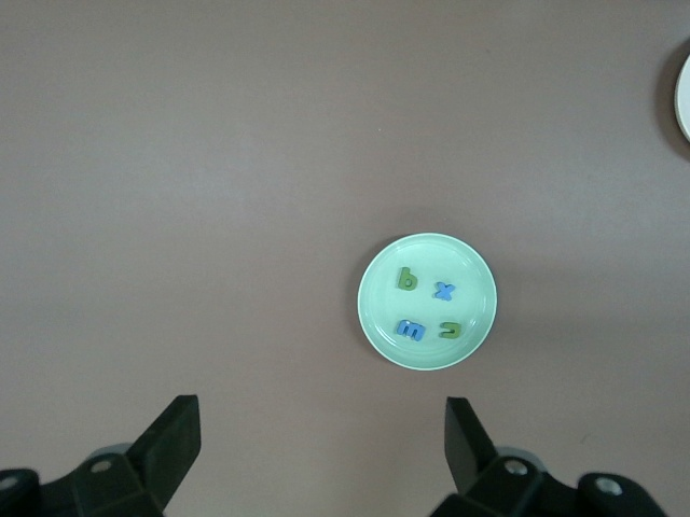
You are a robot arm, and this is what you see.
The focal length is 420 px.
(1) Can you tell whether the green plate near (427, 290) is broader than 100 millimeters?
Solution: yes
